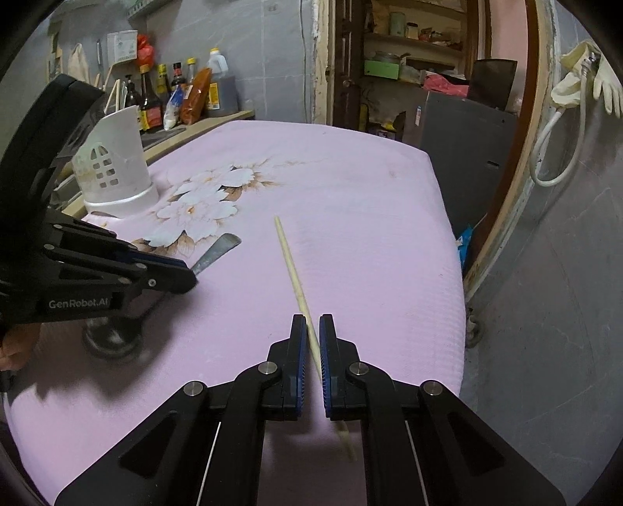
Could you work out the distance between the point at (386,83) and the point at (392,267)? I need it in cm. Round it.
192 cm
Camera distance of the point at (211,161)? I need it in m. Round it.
0.33 m
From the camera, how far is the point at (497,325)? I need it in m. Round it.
0.72 m
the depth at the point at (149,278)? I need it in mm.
126 mm
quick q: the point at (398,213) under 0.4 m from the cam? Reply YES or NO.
YES
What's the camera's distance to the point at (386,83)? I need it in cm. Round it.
141 cm
